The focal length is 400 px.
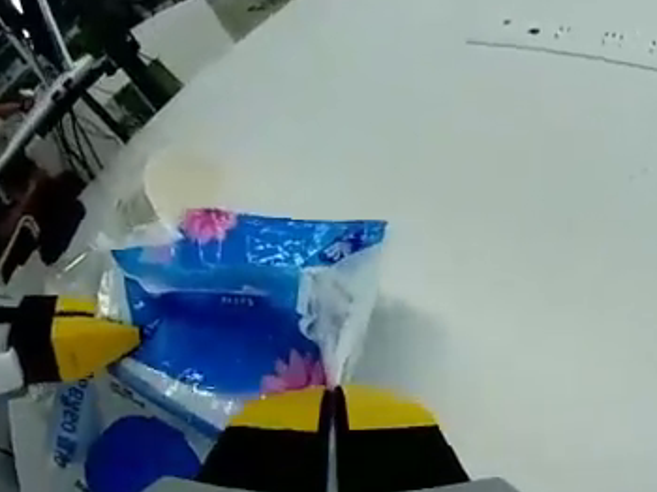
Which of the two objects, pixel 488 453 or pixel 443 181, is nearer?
pixel 488 453

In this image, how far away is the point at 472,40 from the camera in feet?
0.974

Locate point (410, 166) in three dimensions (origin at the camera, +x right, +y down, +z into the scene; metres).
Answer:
(0.052, -0.050, 0.243)

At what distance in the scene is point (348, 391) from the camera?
0.362 feet

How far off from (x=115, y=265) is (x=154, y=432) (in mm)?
99

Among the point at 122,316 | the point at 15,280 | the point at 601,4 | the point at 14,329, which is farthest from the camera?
the point at 15,280

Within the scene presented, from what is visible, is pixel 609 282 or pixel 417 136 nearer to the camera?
pixel 609 282

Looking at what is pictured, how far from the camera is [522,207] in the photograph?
18.8 centimetres

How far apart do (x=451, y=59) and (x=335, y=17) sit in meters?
0.252

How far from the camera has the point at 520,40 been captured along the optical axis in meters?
0.267

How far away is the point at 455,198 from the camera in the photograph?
21.2cm

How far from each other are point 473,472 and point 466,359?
5.0 centimetres

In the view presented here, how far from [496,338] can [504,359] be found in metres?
0.010

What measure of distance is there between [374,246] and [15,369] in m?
0.168

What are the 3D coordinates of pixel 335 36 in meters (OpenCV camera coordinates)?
(0.009, -0.250, 0.429)

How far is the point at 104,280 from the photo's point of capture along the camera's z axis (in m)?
0.186

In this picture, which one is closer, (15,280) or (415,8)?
(415,8)

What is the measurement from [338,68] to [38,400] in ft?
1.425

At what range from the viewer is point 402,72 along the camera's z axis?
0.312 metres

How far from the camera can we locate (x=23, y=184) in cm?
132.5

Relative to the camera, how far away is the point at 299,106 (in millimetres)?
358

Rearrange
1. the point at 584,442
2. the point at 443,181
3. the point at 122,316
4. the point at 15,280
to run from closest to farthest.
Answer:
the point at 584,442, the point at 122,316, the point at 443,181, the point at 15,280

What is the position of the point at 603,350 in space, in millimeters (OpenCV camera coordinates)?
(112, 46, 130)
